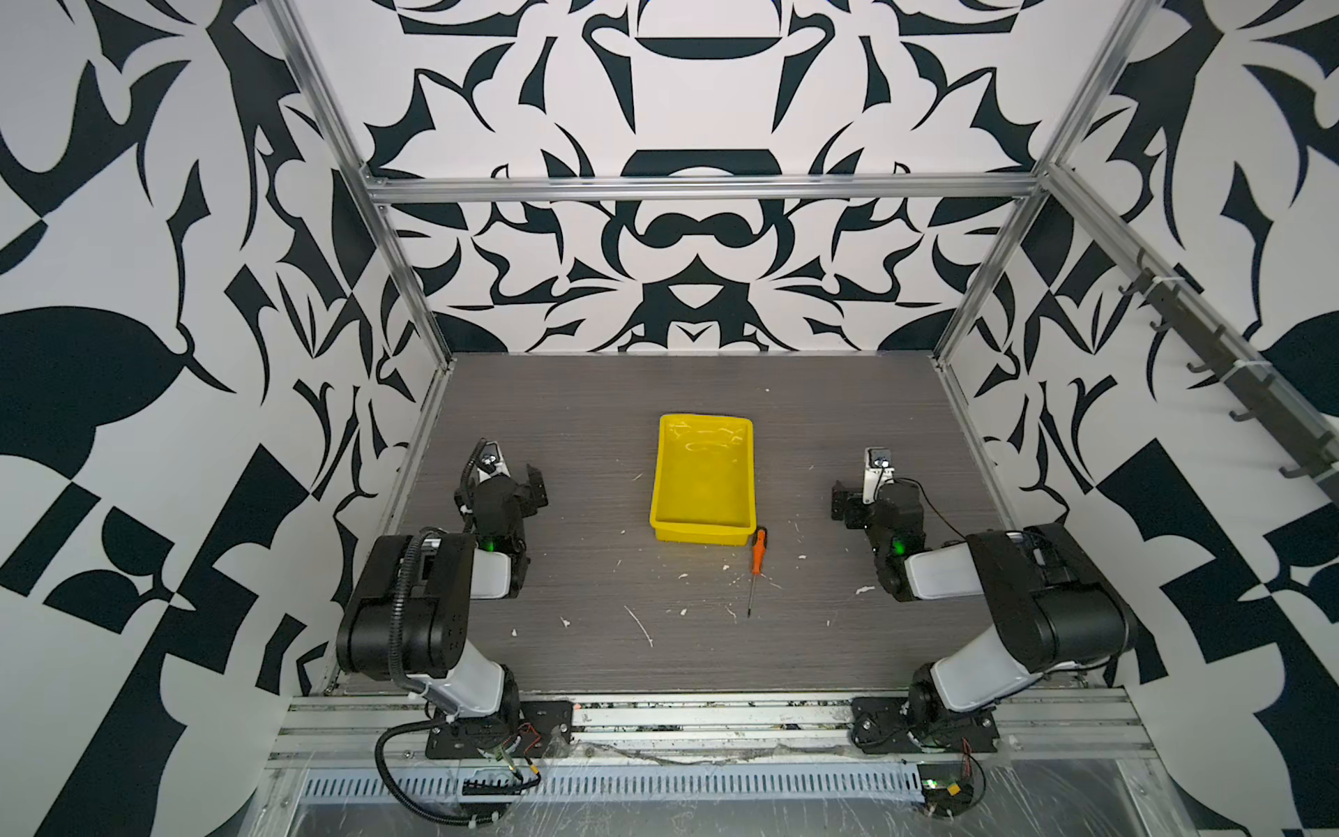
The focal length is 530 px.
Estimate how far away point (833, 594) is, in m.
0.88
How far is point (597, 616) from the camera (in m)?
0.86
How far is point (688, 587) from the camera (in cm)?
89.4
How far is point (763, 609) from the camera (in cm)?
86.8
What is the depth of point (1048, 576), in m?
0.53
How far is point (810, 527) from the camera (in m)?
0.96
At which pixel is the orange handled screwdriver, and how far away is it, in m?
(760, 535), 0.927 m
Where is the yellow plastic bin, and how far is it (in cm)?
(703, 489), 101.8 cm
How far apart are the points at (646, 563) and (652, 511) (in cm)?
9.8
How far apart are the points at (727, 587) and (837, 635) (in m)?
0.19
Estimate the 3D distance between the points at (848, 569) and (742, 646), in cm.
23.7
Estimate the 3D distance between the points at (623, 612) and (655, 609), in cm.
5.2
